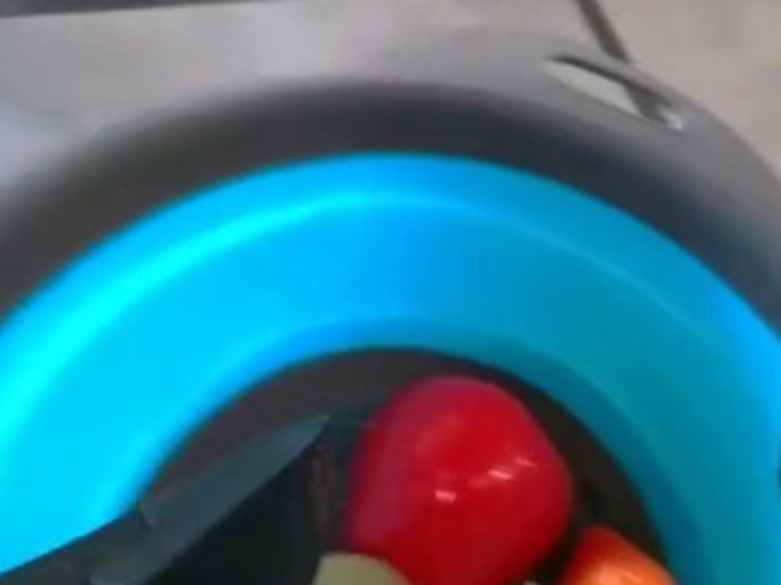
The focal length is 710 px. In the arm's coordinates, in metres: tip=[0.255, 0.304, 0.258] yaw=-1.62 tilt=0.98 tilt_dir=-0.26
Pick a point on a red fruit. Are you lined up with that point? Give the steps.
Red fruit: pixel (460, 480)
Spot straight below the gripper: (452, 579)
Gap right in the picture ~ -0.001 m
Gap up in the picture ~ 0.020 m
Picture right, in the arm's axes = (cos(yaw), sin(yaw)) = (cos(-1.62), sin(-1.62)) = (-0.049, -0.999)
Picture up, in the arm's axes = (-sin(yaw), cos(yaw)) = (0.999, -0.049)
Move = gap right * picture right + gap up * picture up = -0.001 * (-0.049, -0.999) + 0.020 * (0.999, -0.049) = (0.020, 0.000) m
Target = tip + move = (0.255, 0.304) + (0.020, 0.000) = (0.275, 0.304) m
Distance to move = sqrt(0.020**2 + 0.000**2) = 0.02000 m
Lined up (within 0.02 m)? 0.02000 >= 0.02, so no
